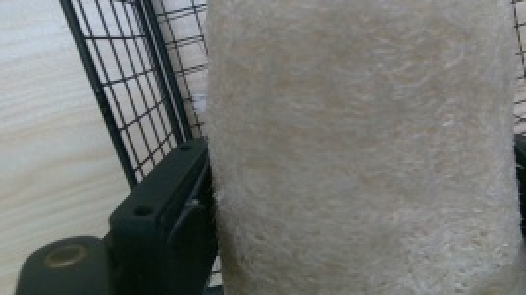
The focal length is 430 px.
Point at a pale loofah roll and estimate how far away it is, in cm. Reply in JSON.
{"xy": [377, 278], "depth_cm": 6.8}
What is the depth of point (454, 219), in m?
0.069
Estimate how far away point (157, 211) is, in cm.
6.7
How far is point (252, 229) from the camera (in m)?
0.073
